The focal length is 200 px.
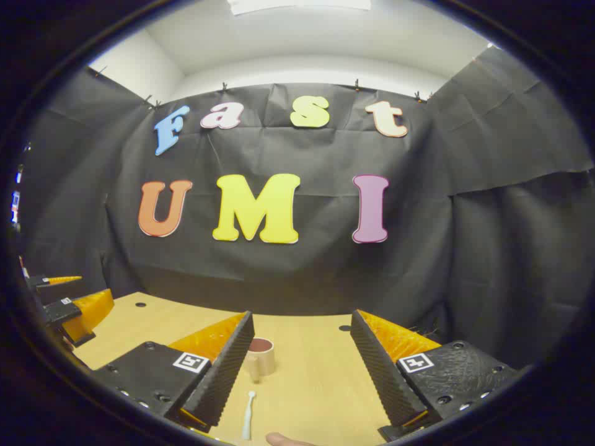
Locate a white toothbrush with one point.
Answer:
[248, 415]

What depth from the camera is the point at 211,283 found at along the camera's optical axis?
730 millimetres

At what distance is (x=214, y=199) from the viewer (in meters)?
0.794

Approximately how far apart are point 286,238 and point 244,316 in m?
0.642

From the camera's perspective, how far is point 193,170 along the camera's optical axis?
817mm

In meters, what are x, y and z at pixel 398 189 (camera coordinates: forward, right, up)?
(0.749, 0.426, 0.162)

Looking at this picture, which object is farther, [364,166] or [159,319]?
[364,166]

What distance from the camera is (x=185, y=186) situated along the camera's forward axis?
803 millimetres

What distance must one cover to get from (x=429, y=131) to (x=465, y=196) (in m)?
0.451

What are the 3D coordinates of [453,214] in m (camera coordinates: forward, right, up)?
(0.684, 0.695, 0.049)

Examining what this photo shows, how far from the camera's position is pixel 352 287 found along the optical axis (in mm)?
755

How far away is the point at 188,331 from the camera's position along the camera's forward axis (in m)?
0.499

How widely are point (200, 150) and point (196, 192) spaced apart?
25.6 cm

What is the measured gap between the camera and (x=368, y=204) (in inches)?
29.26

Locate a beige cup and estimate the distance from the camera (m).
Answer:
(261, 358), 0.322 m

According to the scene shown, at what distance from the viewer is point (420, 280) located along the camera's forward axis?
70.2 cm

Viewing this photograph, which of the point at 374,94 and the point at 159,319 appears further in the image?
the point at 374,94

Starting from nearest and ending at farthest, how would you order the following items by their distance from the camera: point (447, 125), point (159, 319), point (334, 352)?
point (334, 352)
point (159, 319)
point (447, 125)

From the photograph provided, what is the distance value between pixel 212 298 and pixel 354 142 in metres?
1.003
